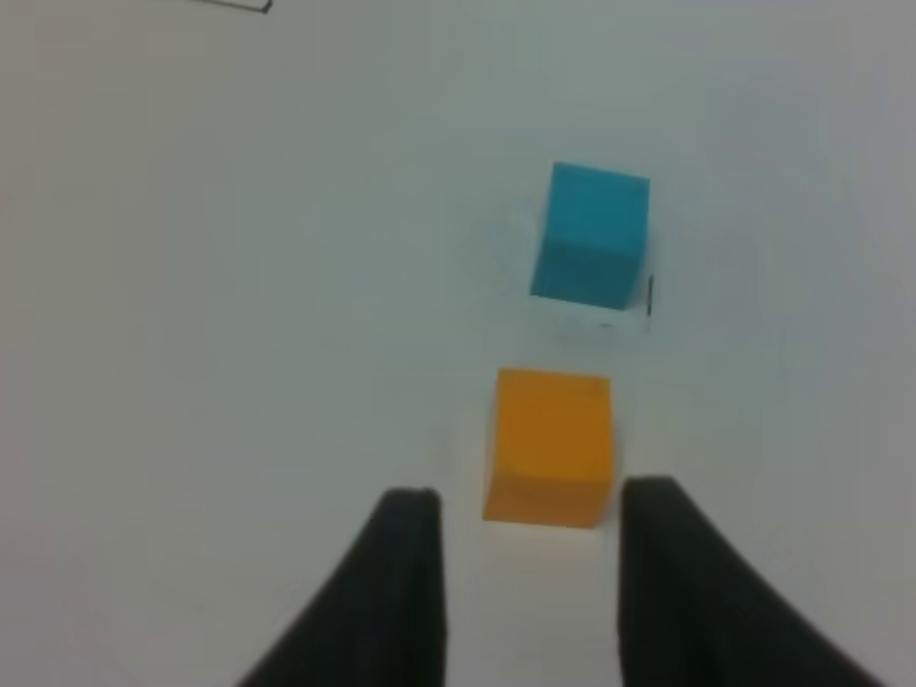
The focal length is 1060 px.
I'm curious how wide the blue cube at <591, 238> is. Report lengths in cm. 4.1 centimeters.
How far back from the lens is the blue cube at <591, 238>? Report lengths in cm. 41.0 centimeters.
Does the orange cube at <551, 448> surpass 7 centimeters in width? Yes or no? No.
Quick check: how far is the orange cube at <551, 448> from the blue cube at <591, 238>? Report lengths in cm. 9.5 centimeters.
